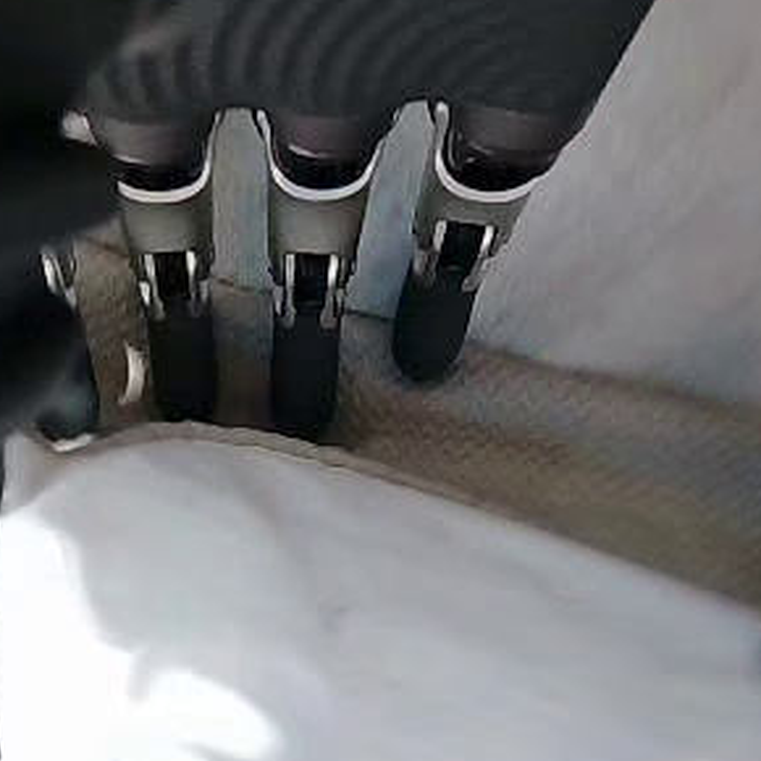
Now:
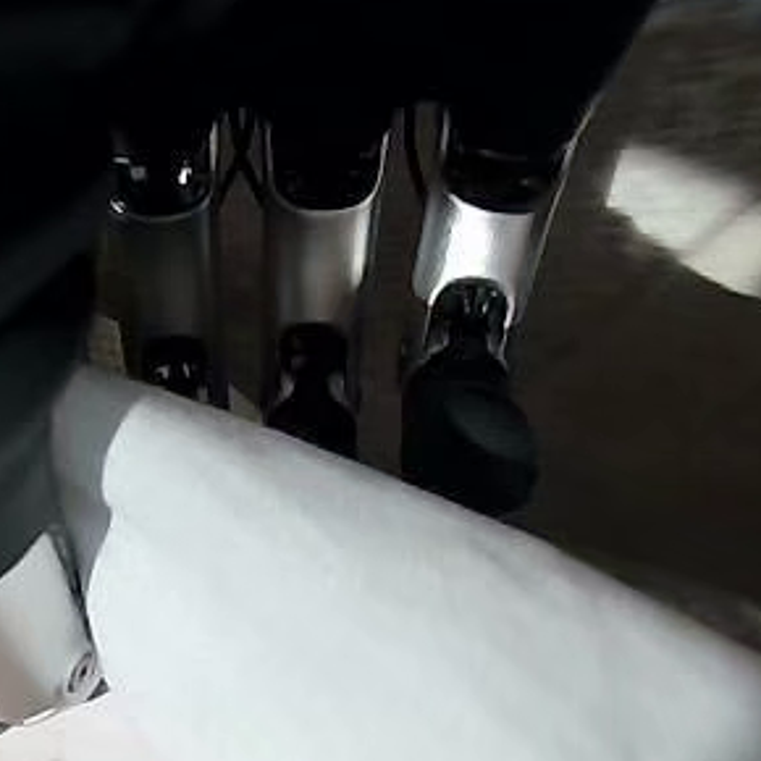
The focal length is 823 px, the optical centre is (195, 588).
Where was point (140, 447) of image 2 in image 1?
moved
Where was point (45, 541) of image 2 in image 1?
moved
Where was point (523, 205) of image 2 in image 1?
on the gripper
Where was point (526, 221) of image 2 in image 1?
on the gripper
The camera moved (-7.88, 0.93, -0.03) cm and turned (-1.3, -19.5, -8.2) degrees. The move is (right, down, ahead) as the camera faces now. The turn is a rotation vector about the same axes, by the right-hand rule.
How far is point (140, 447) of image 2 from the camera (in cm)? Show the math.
Same point in image 1: it moved, so can't triangulate
Depth by eye ≈ 8.3 cm
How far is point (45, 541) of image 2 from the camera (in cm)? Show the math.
Same point in image 1: it moved, so can't triangulate
Depth by eye ≈ 8.0 cm
